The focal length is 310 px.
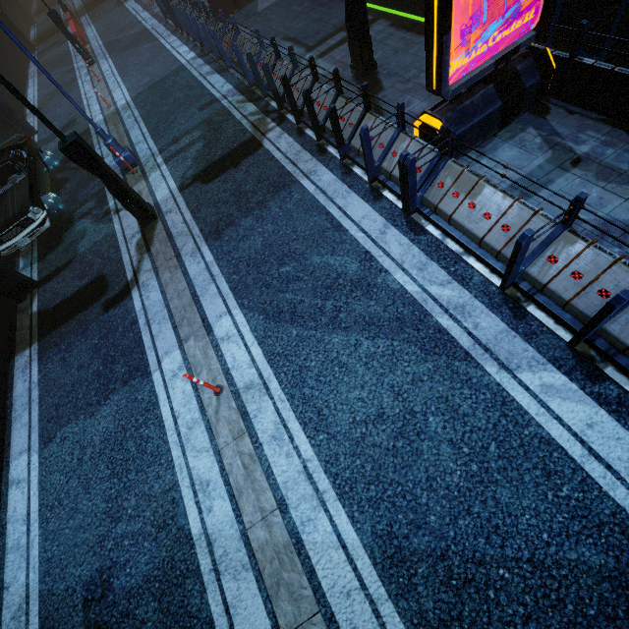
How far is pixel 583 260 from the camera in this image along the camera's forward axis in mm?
4270

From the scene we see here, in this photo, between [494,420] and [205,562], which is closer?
[494,420]

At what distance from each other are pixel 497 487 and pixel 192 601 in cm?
442

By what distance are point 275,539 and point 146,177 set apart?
10939 millimetres

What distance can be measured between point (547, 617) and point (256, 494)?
367 centimetres

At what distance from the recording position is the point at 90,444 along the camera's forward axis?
20.1ft

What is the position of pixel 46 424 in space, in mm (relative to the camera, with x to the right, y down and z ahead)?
(-5725, 2342, 6723)

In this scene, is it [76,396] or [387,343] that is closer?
[387,343]

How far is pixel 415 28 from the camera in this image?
9508 millimetres

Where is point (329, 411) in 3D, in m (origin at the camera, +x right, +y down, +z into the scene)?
(0.24, 1.54, 5.01)

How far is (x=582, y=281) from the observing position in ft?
14.0

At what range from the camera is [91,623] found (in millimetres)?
4648

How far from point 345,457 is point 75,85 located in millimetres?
24367

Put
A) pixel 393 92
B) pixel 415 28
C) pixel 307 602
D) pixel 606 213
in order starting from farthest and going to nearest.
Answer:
pixel 415 28, pixel 393 92, pixel 606 213, pixel 307 602

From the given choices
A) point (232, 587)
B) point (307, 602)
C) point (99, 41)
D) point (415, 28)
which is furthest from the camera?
point (99, 41)

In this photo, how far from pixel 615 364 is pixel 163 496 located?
6.91 meters

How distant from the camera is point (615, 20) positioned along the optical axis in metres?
5.71

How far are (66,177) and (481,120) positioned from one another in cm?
1443

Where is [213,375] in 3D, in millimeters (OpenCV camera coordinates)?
(-1909, 1164, 5961)

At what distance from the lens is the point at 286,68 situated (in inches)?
367

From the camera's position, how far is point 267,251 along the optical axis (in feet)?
23.2

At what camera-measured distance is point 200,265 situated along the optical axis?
755cm

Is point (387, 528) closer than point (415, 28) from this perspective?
Yes
